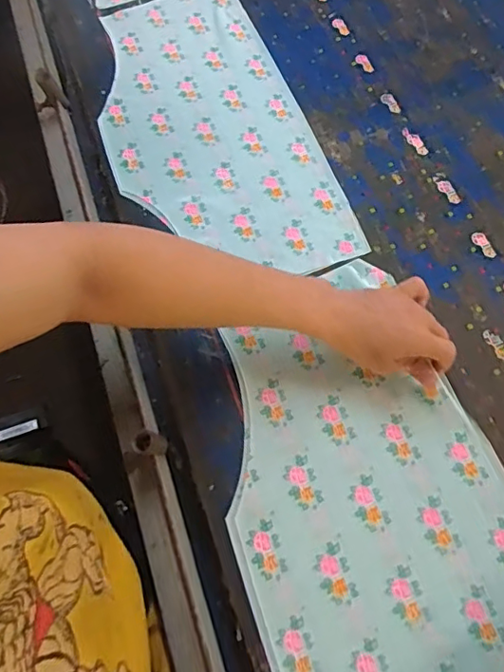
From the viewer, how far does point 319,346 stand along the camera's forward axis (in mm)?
571

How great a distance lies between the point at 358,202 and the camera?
2.021 ft

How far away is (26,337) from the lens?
0.383 meters

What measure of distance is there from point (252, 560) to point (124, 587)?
0.110 metres

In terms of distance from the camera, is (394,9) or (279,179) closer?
(279,179)

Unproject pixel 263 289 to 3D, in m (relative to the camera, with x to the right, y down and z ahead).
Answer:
(0.011, -0.045, 0.459)

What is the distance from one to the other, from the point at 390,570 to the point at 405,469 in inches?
3.25

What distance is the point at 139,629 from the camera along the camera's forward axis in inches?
20.57

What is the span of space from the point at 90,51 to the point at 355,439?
650 mm

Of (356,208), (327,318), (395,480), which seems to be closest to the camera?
(327,318)

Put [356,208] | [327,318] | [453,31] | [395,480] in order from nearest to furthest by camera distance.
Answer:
1. [327,318]
2. [395,480]
3. [356,208]
4. [453,31]

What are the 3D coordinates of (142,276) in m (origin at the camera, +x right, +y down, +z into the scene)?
(-0.084, -0.051, 0.420)

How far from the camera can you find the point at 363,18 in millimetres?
695

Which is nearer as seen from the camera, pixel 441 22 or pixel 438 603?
pixel 438 603

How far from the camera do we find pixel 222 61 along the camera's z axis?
0.682 m

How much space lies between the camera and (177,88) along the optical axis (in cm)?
67.4

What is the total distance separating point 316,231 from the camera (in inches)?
23.97

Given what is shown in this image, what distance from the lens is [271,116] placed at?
653mm

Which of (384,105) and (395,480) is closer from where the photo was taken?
(395,480)

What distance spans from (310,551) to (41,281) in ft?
1.111

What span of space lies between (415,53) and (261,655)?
709 mm

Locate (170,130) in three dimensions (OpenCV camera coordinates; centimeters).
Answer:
(-10.7, -27.2, 66.0)

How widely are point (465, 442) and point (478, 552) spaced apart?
0.089 meters
